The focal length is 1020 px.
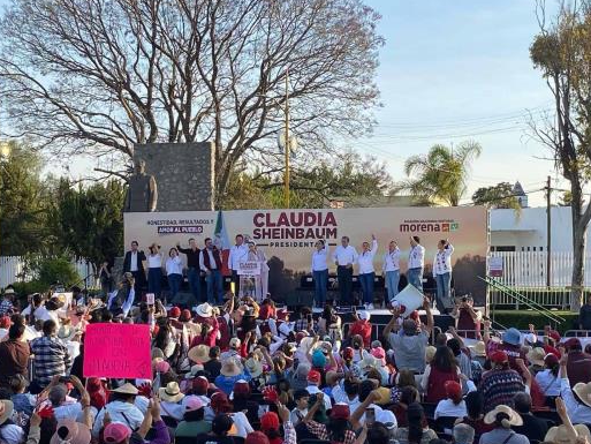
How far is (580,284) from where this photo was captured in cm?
3306

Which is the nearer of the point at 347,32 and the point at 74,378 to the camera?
the point at 74,378

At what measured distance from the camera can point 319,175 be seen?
4295 centimetres

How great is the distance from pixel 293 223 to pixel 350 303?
3.38 meters

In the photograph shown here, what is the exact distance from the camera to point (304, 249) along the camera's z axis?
27.3 metres

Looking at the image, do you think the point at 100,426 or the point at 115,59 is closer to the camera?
the point at 100,426

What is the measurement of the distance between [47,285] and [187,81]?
36.3ft

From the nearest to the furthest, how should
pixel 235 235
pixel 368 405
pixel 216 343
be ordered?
1. pixel 368 405
2. pixel 216 343
3. pixel 235 235

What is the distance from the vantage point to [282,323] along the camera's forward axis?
18.5m

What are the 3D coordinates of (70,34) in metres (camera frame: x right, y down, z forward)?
(-8.88, -7.42, 40.14)

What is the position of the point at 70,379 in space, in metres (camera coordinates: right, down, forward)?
(-2.15, 1.51, 9.64)

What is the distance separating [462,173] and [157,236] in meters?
21.6

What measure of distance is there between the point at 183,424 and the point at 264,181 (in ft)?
116

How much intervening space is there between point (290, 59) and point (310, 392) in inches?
1230

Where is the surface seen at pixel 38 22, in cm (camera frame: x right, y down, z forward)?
(-1010, -784, 3990)

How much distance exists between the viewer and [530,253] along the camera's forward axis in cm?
3241

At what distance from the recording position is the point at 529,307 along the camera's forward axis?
29653mm

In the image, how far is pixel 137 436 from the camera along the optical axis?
779 centimetres

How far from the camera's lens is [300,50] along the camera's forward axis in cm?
4027

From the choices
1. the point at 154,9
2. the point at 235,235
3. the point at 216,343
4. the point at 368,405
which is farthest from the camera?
the point at 154,9

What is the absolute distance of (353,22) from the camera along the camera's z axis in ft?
131

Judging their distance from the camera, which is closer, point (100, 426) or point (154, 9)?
point (100, 426)

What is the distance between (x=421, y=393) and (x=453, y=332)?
3.68m
